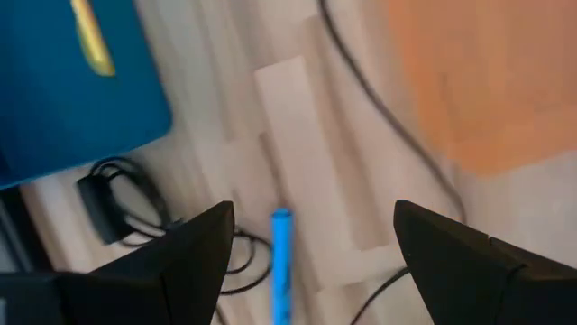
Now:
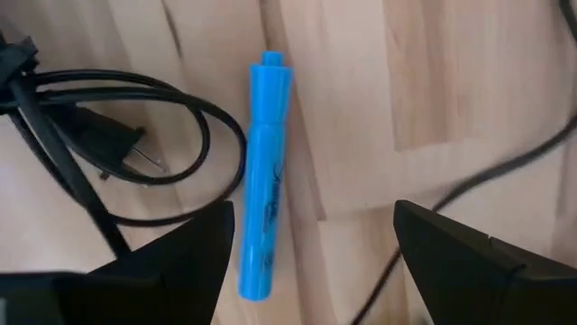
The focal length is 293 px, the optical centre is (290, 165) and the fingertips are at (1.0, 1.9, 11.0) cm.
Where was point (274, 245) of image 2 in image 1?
[290, 306]
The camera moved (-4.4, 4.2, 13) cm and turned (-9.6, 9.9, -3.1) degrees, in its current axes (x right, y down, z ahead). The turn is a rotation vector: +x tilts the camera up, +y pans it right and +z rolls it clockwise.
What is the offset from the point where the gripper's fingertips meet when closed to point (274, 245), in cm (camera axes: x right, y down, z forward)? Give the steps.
Same point in image 1: (290, 306)
Lens distortion: small
Corrected for the turn = (290, 306) rotated by (9.6, -9.9, 3.1) degrees = (234, 250)
Shift in x = 234 - 274 = -40 px
Pixels from centre = 234 - 290 = -56 px
Depth = (focal length * move right - pixels from centre * move ahead) / shift = (293 * (-4.4) - (-56) * 13) / (-40) = (-1289.2 - (-728)) / (-40) = -561.2 / (-40) = 14.0 cm
Right of the camera = (x - centre x) * depth / focal length = (274 - 290) * 14.0 / 293 = -0.8 cm
Down from the camera = (y - centre y) * depth / focal length = (245 - 165) * 14.0 / 293 = 3.8 cm
Offset = (right, down, depth) - fingertips = (-0.8, 3.8, 14.0) - (1.0, 1.9, 11.0) = (-1.8, 1.9, 3.0) cm
Is that point where the fingertips would close? no
